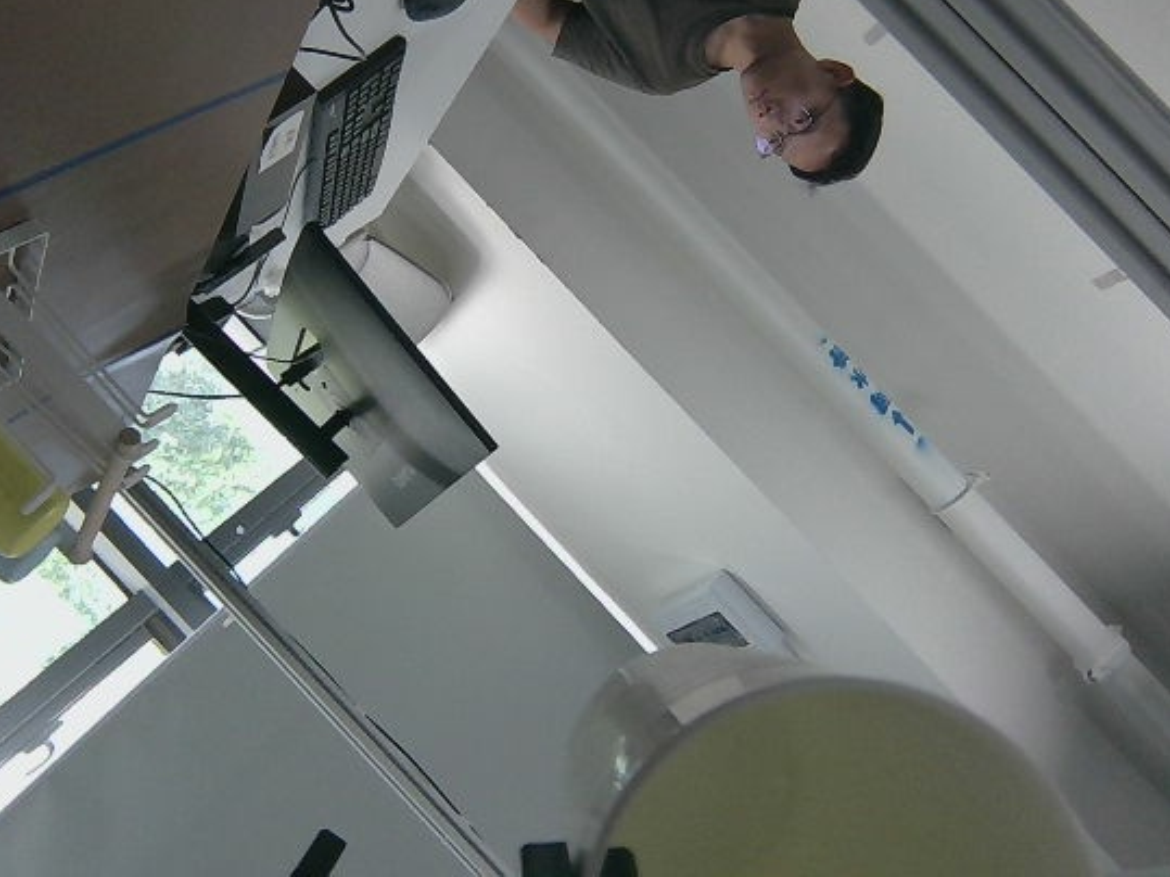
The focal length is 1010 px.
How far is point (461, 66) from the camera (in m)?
1.53
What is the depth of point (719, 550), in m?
2.62
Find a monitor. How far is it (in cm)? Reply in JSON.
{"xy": [352, 367], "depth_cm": 119.3}
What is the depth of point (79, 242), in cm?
78.0
